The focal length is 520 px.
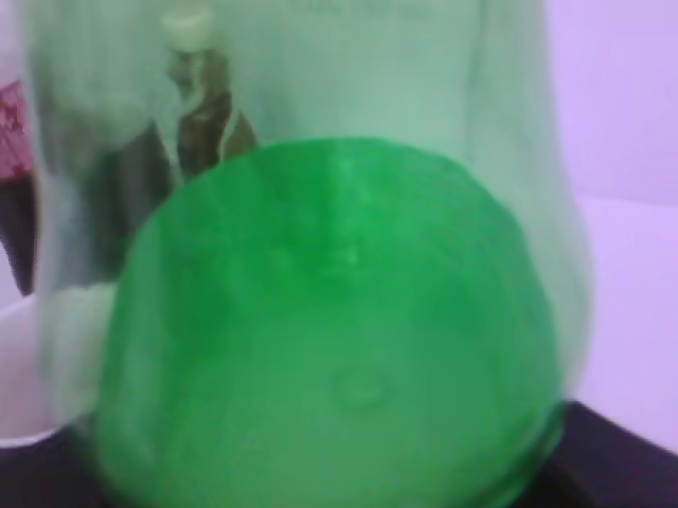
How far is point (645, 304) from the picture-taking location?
25.2 cm

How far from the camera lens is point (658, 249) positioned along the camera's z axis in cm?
28.2

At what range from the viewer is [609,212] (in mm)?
307

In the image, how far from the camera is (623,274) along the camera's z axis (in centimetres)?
26.8

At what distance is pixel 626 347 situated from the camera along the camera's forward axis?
233 millimetres

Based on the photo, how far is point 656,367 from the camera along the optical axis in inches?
8.82

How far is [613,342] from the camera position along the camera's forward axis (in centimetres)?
23.6

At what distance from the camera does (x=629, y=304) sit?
253 mm

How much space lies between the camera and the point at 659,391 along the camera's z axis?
21.5 cm
